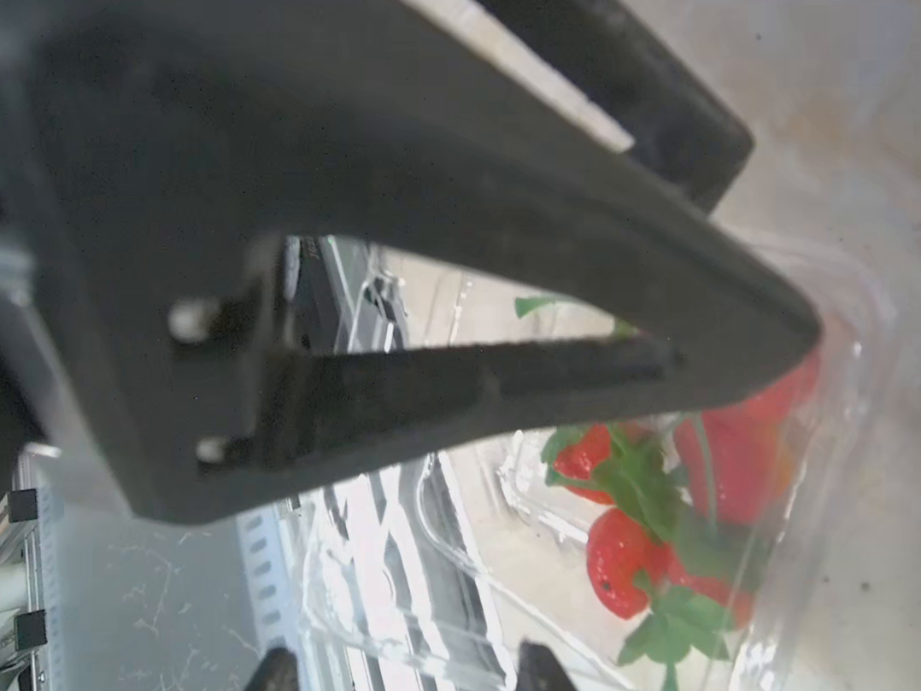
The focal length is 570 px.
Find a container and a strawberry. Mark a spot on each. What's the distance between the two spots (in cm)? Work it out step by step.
Container: pixel (446, 546), depth ≈ 20.9 cm
Strawberry: pixel (622, 553), depth ≈ 15.5 cm
Difference across the image ≈ 4.8 cm
Depth difference = 20.9 - 15.5 = 5.4 cm
Distance = √(difference across the image² + depth difference²) = √(4.8² + 5.4²) = 7.2 cm
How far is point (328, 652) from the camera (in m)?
0.25
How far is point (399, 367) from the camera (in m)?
0.07
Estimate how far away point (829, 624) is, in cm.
13.1
